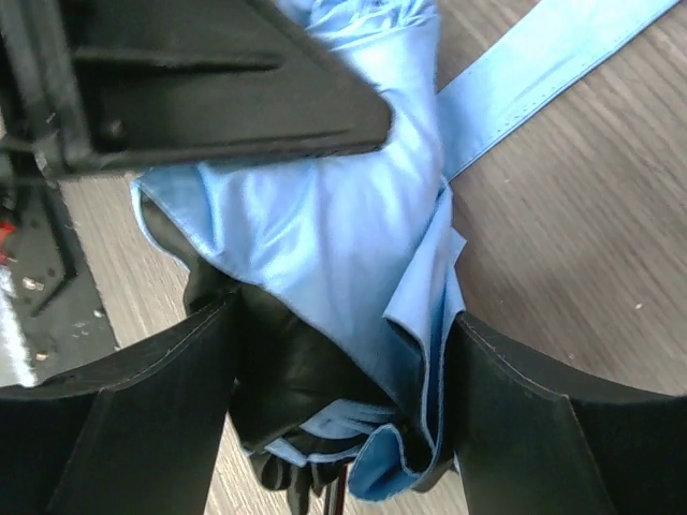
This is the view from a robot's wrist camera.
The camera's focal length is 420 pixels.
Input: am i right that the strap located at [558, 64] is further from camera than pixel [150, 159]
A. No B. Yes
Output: B. Yes
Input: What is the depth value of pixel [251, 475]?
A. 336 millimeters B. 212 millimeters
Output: B. 212 millimeters
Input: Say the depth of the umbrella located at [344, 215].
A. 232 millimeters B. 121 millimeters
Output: B. 121 millimeters
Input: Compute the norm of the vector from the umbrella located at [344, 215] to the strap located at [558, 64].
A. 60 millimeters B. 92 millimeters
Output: B. 92 millimeters
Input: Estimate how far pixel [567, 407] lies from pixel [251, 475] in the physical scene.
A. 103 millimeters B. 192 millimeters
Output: B. 192 millimeters
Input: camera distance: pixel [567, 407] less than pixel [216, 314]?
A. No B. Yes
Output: B. Yes
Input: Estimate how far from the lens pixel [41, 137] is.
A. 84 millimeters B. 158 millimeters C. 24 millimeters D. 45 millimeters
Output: A. 84 millimeters
